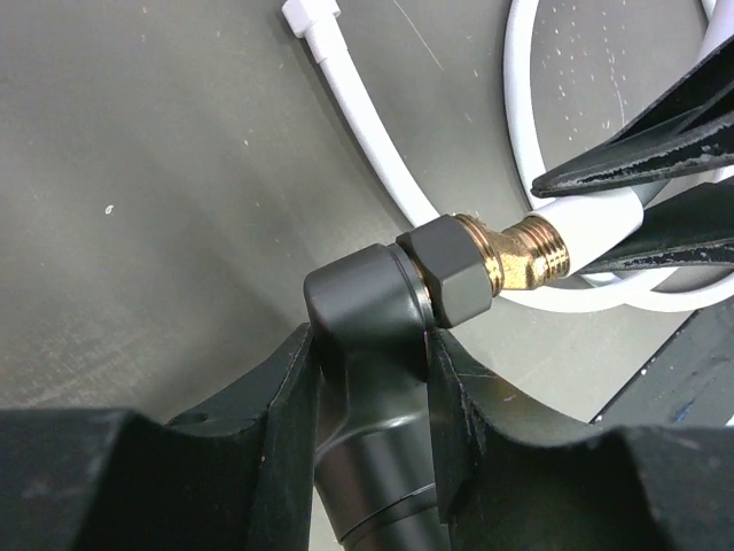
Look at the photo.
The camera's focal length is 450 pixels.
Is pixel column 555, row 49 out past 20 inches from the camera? no
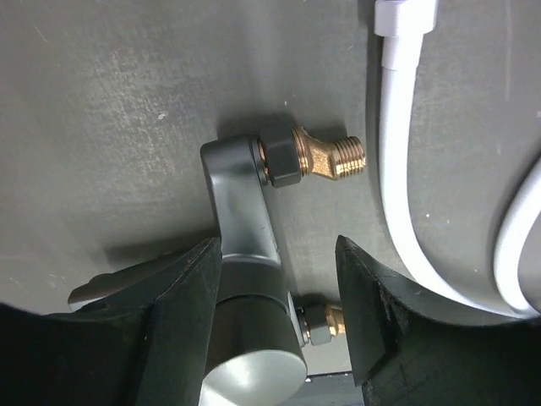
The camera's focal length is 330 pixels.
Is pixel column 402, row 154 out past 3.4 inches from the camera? yes
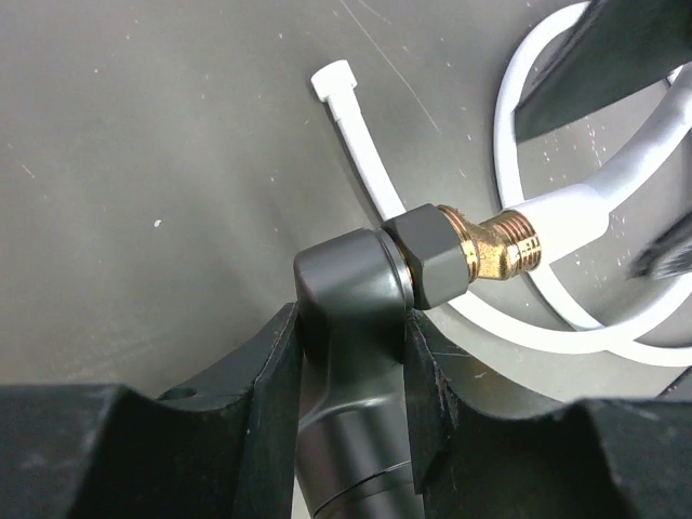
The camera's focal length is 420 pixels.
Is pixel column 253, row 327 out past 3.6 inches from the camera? yes
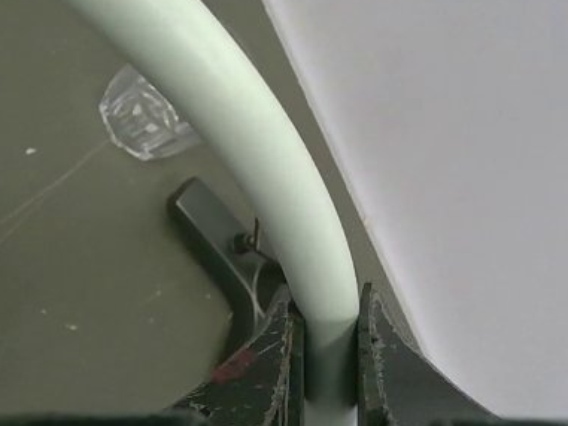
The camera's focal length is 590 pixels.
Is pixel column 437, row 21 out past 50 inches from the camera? no
